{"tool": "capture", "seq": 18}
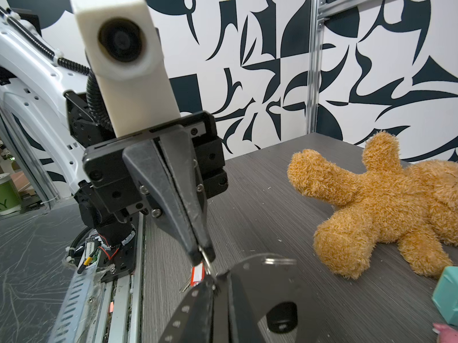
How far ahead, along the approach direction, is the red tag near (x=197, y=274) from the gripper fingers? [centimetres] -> 16 cm
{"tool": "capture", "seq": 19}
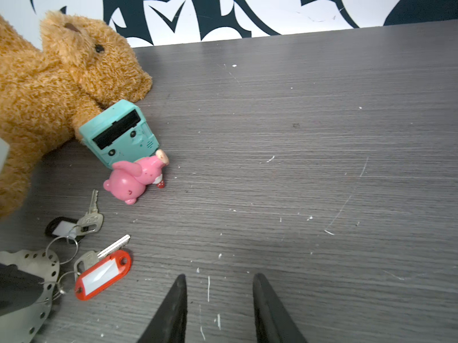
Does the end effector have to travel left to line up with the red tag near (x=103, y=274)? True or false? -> True
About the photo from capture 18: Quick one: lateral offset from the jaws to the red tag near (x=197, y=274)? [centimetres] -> 4 cm left
